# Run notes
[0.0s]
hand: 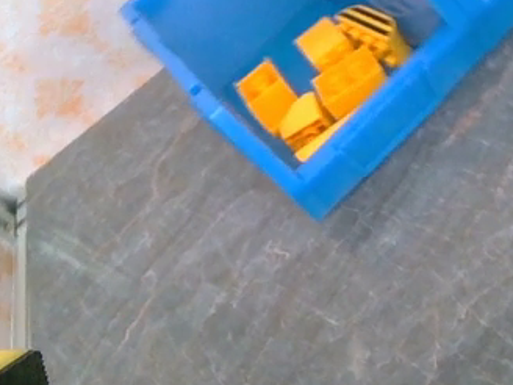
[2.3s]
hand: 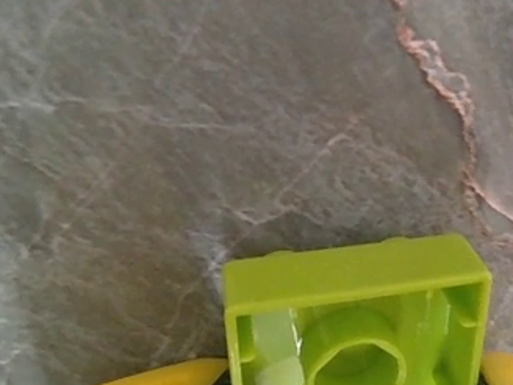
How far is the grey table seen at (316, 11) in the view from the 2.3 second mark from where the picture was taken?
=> The depth is 2.7 inches.
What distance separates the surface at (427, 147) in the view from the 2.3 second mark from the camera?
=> Somewhere near 3.1 inches.
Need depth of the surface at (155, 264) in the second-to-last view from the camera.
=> That's 19.5 inches.
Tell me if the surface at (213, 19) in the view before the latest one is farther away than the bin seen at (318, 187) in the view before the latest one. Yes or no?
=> Yes.
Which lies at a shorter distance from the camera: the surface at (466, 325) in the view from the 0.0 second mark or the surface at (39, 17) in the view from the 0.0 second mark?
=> Looks like the surface at (466, 325) in the view from the 0.0 second mark.
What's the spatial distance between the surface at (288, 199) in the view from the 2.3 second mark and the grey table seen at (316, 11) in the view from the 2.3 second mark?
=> The distance is about 1.0 inches.
